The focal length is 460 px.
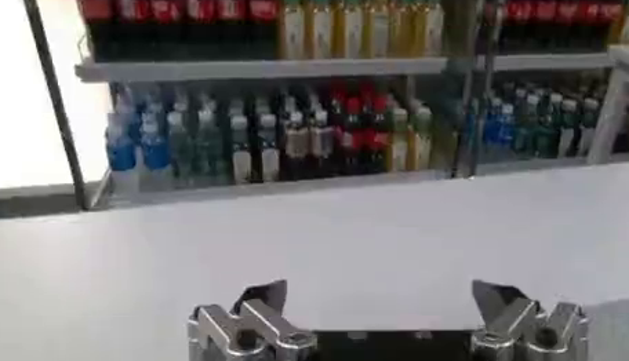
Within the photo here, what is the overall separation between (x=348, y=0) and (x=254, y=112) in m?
0.383

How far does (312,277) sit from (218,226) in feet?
0.330

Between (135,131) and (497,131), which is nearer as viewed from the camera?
(135,131)

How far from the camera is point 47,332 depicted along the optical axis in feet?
0.944

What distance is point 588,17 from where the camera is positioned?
121.3 cm

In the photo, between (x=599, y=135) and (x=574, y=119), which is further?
(x=574, y=119)

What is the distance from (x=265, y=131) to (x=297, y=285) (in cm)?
91.1

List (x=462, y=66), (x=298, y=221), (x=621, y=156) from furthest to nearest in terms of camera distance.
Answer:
(x=621, y=156) > (x=462, y=66) > (x=298, y=221)

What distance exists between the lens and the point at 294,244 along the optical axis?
0.363m

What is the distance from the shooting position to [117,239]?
370mm

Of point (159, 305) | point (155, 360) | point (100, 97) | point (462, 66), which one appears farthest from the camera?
point (100, 97)

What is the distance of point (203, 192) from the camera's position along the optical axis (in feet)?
3.993

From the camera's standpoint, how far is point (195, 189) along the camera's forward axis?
4.011ft

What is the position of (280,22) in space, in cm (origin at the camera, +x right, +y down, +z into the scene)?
(-7.9, -38.0, 110.4)

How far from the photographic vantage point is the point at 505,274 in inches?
12.91

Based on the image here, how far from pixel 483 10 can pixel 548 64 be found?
1.055 feet

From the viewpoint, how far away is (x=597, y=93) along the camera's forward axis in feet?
4.583

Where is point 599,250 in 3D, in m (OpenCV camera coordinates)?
(0.234, 0.057, 0.353)

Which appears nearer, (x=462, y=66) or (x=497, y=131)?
(x=462, y=66)

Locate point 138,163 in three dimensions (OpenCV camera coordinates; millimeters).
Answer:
(-441, -44, 1190)

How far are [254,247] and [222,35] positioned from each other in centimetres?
85.3

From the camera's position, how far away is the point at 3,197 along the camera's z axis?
5.992ft

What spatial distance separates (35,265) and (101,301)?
71 millimetres
